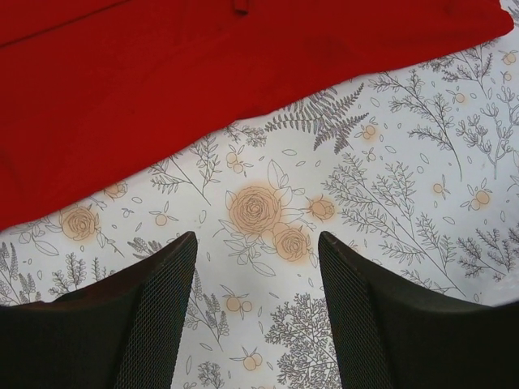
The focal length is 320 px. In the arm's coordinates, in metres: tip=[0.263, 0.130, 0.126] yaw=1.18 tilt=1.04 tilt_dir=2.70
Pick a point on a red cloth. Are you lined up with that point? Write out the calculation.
Red cloth: pixel (109, 91)
Where the gripper would land if lowered vertically: (246, 244)
Error right in the picture ≈ -0.116 m
Error up in the picture ≈ 0.125 m
Picture right, in the arm's axes = (cos(yaw), sin(yaw)) = (cos(1.18), sin(1.18)) = (0.381, 0.925)
Picture up, in the arm's axes = (-sin(yaw), cos(yaw)) = (-0.925, 0.381)
Move = error right · picture right + error up · picture up = -0.116 · (0.381, 0.925) + 0.125 · (-0.925, 0.381) = (-0.160, -0.060) m
New position = tip + move = (0.263, 0.130) + (-0.160, -0.060) = (0.103, 0.070) m
Length of the move = √((-0.160)² + (-0.060)²) = 0.171 m
Lined up (within 0.02 m)? 0.171 ≥ 0.02, so no
